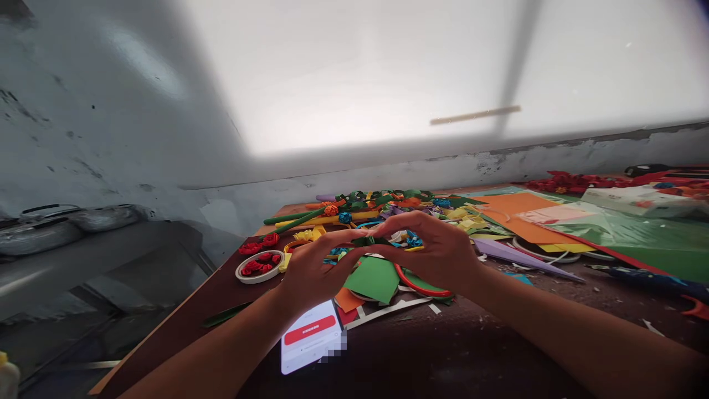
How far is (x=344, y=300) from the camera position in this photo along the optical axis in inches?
10.02

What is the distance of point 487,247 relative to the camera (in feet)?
1.078

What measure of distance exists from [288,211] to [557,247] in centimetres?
71.5

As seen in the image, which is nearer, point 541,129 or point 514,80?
point 514,80

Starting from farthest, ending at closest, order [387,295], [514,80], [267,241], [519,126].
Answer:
[519,126] > [514,80] > [267,241] > [387,295]

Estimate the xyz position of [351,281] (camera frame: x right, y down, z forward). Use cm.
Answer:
(-0.9, 17.7, 28.0)

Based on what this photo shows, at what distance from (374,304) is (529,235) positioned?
34.7cm

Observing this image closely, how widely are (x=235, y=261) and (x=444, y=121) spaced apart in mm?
830

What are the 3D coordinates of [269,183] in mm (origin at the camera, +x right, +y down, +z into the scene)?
(-361, -83, 715)

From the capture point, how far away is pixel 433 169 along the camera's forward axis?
726 mm

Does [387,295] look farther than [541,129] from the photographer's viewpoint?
No

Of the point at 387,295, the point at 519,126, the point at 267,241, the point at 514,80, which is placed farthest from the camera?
the point at 519,126

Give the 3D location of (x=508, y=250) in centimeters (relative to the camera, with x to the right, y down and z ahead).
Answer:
(27.4, 12.5, 31.6)

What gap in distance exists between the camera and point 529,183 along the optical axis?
2.157 feet

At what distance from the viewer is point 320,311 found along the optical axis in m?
0.238

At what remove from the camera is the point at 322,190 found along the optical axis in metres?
0.739

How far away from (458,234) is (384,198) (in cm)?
29.9

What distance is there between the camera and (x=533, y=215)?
41.5 centimetres

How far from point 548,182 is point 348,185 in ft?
2.337

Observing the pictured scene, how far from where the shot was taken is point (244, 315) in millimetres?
185

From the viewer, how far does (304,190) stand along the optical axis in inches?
29.00

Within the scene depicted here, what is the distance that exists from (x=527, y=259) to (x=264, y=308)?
0.403 meters
